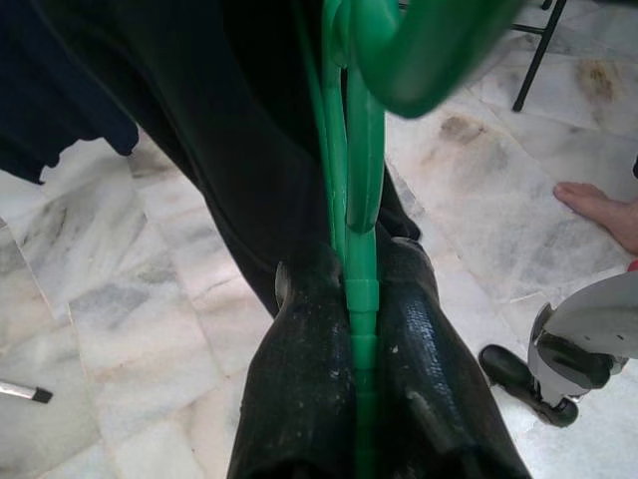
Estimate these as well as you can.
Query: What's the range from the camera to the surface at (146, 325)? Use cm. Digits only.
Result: 84.3
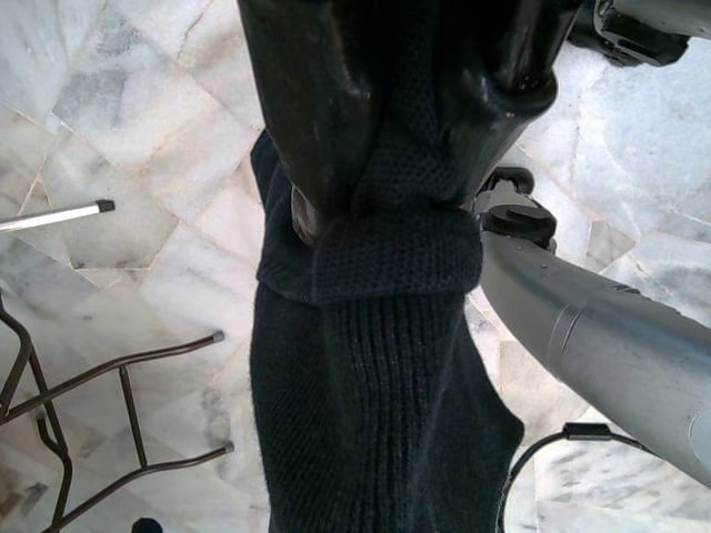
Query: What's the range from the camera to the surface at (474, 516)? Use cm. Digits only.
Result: 11.7
